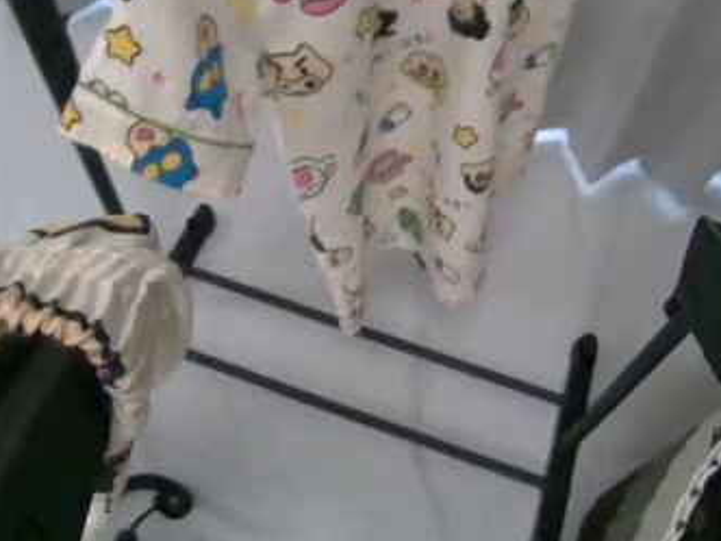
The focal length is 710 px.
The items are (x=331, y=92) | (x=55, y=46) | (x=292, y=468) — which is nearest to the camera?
(x=331, y=92)

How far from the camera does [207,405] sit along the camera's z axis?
3.658 feet

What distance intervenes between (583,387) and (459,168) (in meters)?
0.642

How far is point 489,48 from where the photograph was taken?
515 millimetres

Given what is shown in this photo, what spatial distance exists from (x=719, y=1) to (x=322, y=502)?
0.947 metres

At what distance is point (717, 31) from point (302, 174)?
2.707 ft

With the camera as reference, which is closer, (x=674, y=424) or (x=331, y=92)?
(x=331, y=92)

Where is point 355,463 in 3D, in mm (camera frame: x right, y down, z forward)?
(-7, 296, 1079)

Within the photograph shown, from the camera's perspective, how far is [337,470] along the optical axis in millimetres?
1073

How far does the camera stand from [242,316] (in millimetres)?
1193

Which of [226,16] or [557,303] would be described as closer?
[226,16]

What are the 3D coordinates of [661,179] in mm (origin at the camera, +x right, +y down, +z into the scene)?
(581, -176, 1335)

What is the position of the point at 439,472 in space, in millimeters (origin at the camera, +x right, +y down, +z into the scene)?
(123, 310, 1079)

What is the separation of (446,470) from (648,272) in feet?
1.717

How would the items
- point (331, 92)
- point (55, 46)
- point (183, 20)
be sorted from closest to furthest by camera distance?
point (183, 20) < point (331, 92) < point (55, 46)

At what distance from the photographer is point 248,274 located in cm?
122.7

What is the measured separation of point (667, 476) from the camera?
0.706 metres

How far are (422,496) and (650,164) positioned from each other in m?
0.765

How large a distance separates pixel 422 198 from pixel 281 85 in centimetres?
27.6

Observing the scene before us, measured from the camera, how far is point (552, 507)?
3.406ft

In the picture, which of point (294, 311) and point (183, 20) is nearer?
point (183, 20)

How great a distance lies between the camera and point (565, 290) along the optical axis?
1.238 metres

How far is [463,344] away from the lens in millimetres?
1185
